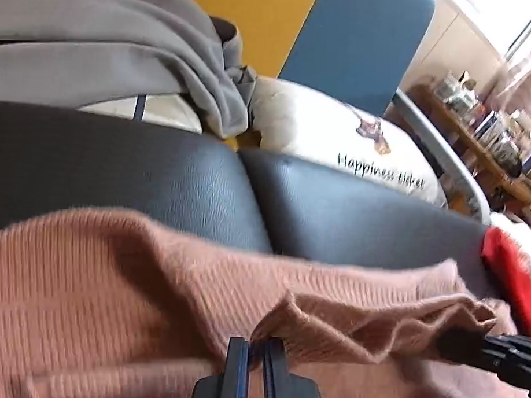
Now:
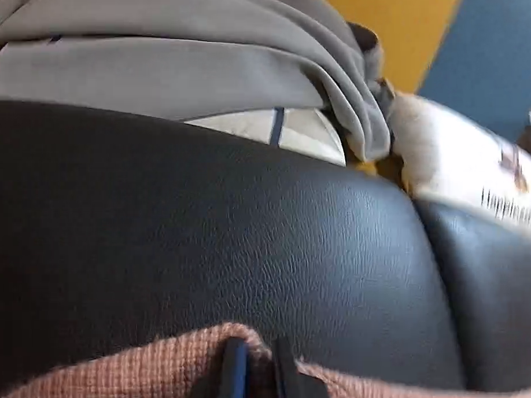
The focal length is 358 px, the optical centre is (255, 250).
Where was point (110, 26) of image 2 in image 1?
[0, 34]
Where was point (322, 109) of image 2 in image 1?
[180, 93]
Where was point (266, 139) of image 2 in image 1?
[129, 117]
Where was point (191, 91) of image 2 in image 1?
[64, 85]
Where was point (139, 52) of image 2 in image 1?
[22, 55]
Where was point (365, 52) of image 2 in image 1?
[225, 42]
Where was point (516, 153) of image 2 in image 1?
[378, 122]
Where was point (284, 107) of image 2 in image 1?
[146, 94]
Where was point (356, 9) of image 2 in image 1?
[220, 5]
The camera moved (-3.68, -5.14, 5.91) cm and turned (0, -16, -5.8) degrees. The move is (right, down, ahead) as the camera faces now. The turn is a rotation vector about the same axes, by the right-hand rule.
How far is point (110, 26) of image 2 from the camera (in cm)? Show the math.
Same point in image 1: (0, 34)
Lens distortion: too large to triangulate
Depth by eye ≈ 33.4 cm
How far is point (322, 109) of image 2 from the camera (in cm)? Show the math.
Same point in image 1: (180, 93)
Lens distortion: too large to triangulate
Depth by eye ≈ 44.7 cm
